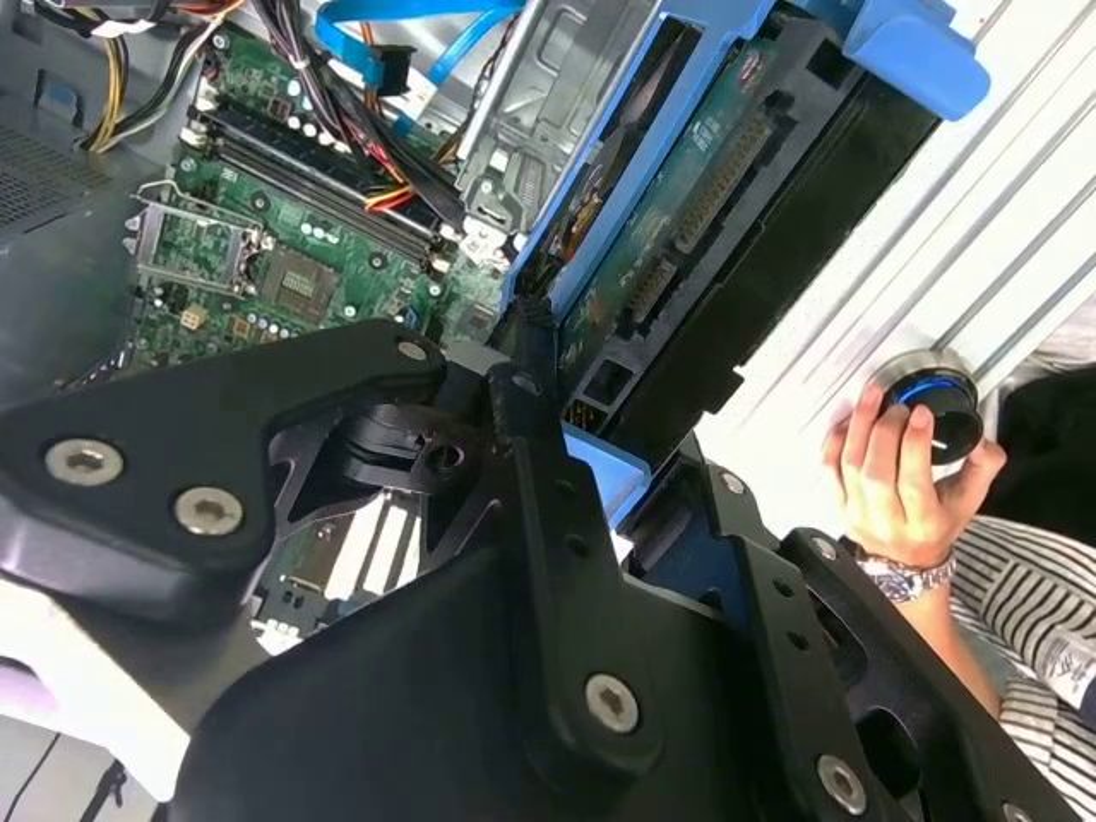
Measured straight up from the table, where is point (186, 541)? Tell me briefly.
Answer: Measured up from the table, point (186, 541) is at 36.8 cm.
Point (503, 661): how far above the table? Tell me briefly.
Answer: Relative to the table, the height of point (503, 661) is 36.9 cm.
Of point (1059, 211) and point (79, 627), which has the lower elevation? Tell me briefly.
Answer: Of point (1059, 211) and point (79, 627), point (1059, 211) is lower.
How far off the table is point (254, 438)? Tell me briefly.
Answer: Measured up from the table, point (254, 438) is at 35.2 cm.
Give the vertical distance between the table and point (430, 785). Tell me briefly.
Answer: Relative to the table, the height of point (430, 785) is 38.3 cm.
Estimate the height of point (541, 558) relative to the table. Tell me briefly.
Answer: Relative to the table, the height of point (541, 558) is 35.9 cm.
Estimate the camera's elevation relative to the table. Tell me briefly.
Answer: The camera is 41.4 cm above the table.
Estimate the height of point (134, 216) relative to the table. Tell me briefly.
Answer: Relative to the table, the height of point (134, 216) is 3.0 cm.
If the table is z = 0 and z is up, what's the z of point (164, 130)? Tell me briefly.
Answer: Point (164, 130) is 0.0 cm above the table.
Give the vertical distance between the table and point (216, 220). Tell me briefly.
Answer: Relative to the table, the height of point (216, 220) is 2.3 cm.
